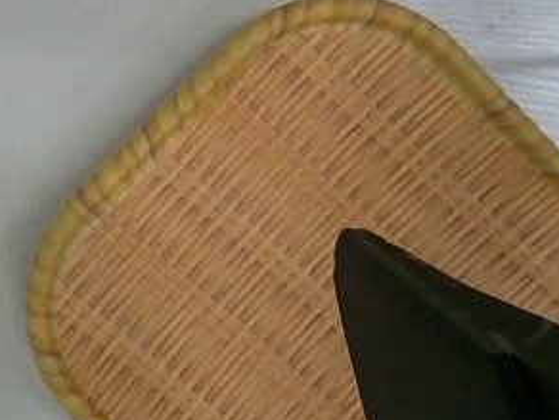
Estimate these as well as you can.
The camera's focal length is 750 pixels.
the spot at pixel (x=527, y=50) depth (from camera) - 30.8 cm
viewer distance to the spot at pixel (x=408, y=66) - 28.3 cm
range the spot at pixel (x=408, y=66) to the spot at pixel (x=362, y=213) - 5.8 cm
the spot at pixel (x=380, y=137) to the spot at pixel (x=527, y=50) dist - 7.0 cm
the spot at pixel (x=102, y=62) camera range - 28.4 cm
